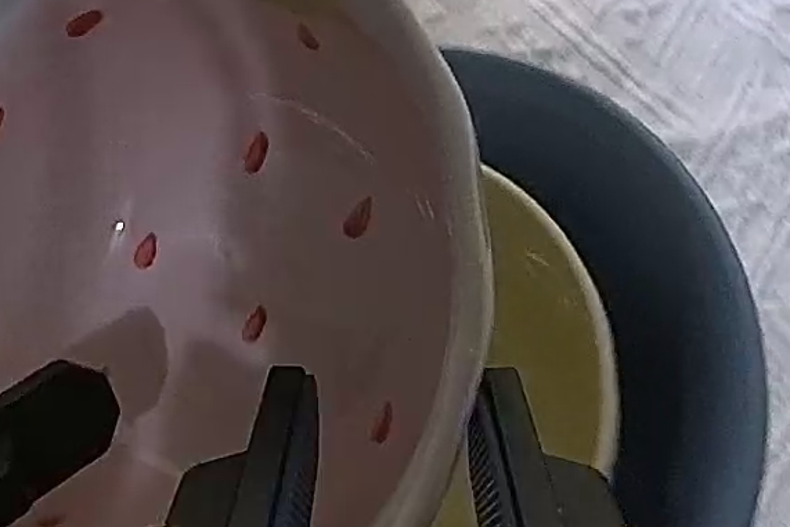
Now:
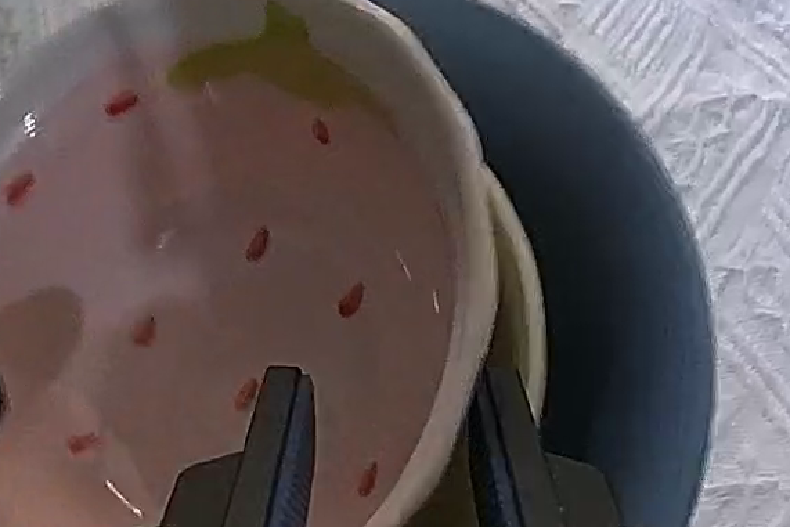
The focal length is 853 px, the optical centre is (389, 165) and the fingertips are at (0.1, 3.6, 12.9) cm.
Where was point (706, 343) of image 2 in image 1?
[754, 371]
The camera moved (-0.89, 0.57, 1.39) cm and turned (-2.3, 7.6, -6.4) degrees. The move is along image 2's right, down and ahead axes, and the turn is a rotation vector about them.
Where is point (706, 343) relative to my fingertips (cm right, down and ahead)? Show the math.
Match in image 1: (754, 371)
Lens distortion: too large to triangulate
Depth by eye ≈ 11.7 cm
Right of the camera ≈ 4.6 cm
Down from the camera ≈ 2.6 cm
Offset = (right, down, depth) − fingertips = (4.6, 2.6, 11.7) − (0.1, 3.6, 12.9) = (4.5, -1.0, -1.2) cm
Is that point where the fingertips would close? maybe
